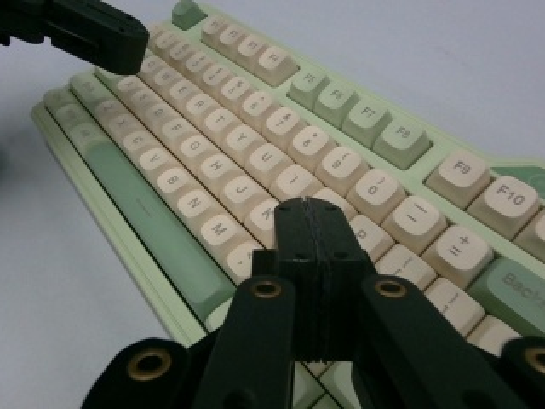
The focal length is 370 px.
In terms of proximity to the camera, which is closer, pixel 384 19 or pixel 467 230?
pixel 467 230

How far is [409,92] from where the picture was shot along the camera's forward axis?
0.223 m

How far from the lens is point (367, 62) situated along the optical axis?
9.66 inches

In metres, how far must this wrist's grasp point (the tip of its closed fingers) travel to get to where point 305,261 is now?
0.043

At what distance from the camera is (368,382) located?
6.4 centimetres

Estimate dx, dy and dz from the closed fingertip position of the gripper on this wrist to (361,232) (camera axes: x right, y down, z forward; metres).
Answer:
(0.025, 0.004, 0.028)

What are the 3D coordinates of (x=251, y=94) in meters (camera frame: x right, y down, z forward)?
(-0.011, -0.058, 0.194)

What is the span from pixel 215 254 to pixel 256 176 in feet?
0.137

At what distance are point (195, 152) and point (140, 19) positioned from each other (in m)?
0.222

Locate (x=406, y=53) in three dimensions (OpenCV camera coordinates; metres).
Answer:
(0.089, -0.100, 0.244)

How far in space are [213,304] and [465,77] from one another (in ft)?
0.654

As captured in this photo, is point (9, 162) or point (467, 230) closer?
point (467, 230)

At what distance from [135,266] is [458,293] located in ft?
0.410

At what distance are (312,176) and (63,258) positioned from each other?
136 millimetres

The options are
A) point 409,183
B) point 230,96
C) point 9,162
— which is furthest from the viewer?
point 9,162

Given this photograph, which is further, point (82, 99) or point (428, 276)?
point (82, 99)

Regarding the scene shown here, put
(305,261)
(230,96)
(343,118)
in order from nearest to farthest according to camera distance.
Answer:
(305,261) < (343,118) < (230,96)

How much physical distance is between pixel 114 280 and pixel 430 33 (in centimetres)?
25.2

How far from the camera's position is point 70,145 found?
0.206 meters

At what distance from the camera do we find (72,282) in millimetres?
183

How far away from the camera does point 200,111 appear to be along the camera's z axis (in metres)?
0.195

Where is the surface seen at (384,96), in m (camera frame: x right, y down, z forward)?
(0.068, -0.066, 0.224)

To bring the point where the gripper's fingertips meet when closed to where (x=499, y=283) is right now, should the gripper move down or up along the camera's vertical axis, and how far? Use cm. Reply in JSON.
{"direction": "down", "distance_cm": 1.9}

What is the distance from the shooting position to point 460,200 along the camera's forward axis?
0.457ft

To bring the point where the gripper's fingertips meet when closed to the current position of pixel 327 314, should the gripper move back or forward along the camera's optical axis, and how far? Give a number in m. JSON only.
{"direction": "back", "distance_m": 0.041}

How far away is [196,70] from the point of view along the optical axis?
212 mm

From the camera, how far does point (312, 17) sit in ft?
0.944
